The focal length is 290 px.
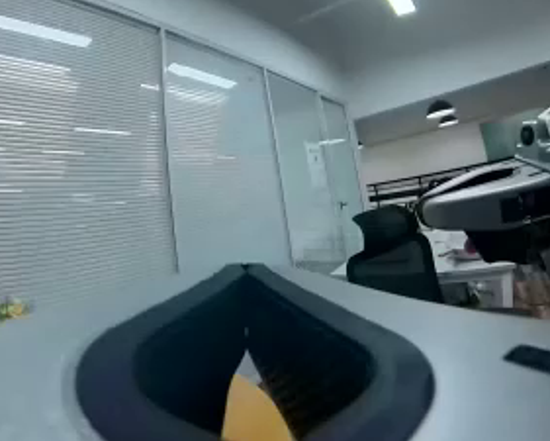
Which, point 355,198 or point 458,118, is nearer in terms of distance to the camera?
point 355,198

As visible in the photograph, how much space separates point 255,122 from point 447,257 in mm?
1617

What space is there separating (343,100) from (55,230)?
3.80 m

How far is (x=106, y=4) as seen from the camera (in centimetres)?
112.9

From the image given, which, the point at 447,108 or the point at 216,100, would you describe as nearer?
the point at 216,100

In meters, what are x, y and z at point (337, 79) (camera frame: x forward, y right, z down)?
(3.871, 0.945, -1.955)

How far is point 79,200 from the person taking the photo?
45.93 inches

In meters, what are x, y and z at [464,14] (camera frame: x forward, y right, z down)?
(3.121, 2.778, -2.605)

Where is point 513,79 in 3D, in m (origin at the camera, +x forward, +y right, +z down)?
(3.376, 3.517, -1.724)

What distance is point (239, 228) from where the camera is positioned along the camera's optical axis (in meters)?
2.04

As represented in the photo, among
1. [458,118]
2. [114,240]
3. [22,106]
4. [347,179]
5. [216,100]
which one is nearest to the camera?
[22,106]

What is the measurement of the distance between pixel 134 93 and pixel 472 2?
455.2 centimetres

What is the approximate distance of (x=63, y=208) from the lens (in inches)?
43.61

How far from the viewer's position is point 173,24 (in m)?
1.53

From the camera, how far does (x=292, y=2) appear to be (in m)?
2.87

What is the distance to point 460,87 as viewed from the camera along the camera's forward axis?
3.36m

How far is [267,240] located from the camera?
229.3 centimetres

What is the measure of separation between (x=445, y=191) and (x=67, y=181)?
1364mm

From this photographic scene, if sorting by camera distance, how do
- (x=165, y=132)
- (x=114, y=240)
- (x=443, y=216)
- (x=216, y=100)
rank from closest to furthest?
(x=443, y=216) < (x=114, y=240) < (x=165, y=132) < (x=216, y=100)

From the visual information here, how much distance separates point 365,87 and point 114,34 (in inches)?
141.56

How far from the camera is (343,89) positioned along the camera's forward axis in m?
3.99

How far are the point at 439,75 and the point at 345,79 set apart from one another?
1.34 metres

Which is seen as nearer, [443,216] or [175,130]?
[443,216]
